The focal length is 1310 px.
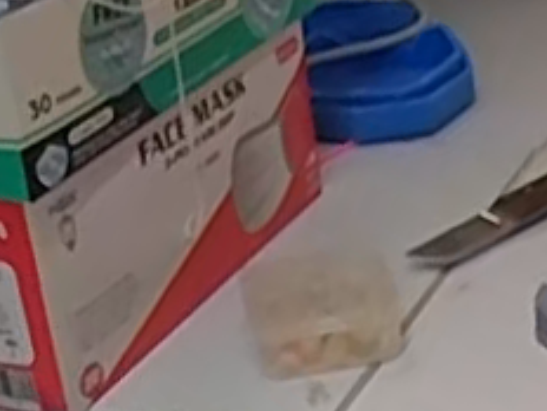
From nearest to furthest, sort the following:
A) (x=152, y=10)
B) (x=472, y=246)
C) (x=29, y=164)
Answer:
1. (x=29, y=164)
2. (x=152, y=10)
3. (x=472, y=246)

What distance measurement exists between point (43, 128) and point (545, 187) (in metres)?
0.237

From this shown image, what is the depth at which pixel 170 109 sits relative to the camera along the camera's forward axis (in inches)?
18.81

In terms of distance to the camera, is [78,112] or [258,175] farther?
[258,175]

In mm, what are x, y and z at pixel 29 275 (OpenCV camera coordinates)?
(-80, 23, 435)

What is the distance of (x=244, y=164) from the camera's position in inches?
20.98

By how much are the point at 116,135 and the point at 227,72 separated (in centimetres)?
7.9

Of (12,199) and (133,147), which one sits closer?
(12,199)

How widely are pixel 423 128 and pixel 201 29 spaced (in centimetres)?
18.8

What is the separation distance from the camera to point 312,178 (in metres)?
0.595

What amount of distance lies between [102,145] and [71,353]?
7.2cm

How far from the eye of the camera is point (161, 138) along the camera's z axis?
48.0 cm

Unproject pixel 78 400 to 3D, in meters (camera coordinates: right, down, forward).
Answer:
(-0.067, 0.067, 0.454)

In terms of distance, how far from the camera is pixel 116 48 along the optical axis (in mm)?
441

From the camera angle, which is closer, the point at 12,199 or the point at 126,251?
the point at 12,199

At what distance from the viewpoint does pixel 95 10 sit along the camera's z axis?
0.426 meters

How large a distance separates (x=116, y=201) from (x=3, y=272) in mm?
50

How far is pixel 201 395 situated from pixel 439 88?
259mm

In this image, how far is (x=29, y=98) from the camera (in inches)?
16.12

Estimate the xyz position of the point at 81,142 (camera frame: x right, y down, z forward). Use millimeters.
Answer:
(-63, -21, 433)

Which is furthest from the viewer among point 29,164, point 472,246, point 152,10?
point 472,246

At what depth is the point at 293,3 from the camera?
21.75 inches

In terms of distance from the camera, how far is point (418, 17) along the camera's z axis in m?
0.720
